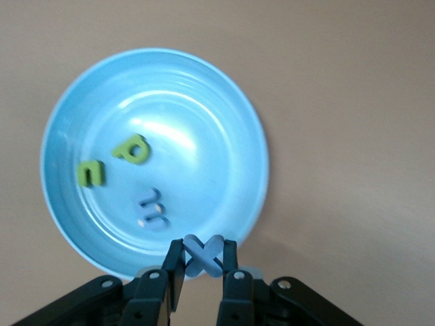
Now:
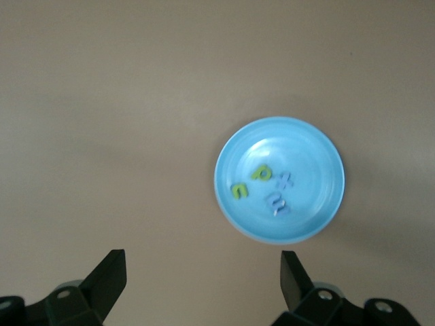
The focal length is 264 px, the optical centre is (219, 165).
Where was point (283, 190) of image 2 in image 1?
[163, 183]
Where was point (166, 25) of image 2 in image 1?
out of view
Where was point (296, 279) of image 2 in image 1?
on the gripper
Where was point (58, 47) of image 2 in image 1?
out of view
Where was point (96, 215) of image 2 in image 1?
out of view
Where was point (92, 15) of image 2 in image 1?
out of view
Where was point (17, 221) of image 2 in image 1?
out of view
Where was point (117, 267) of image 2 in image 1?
on the gripper
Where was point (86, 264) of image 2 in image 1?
out of view
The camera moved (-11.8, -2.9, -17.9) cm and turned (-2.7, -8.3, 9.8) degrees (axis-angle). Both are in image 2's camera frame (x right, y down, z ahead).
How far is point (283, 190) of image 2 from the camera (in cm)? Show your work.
In image 1: (163, 183)
Lens distortion: small
Without the rotation = (163, 183) rotated by (2.7, 8.3, -9.8) degrees = (205, 176)
Shift in x = 205 - 283 = -78 px
Pixels from centre = 205 - 219 = -14 px
Depth = (focal length * move right - pixels from centre * move ahead) / shift = (264 * (-11.8) - (-14) * (-17.9)) / (-78) = (-3115.2 - 250.6) / (-78) = -3365.8 / (-78) = 43.2 cm
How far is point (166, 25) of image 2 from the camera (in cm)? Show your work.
In image 1: out of view, so can't triangulate
Estimated depth: about 45.9 cm
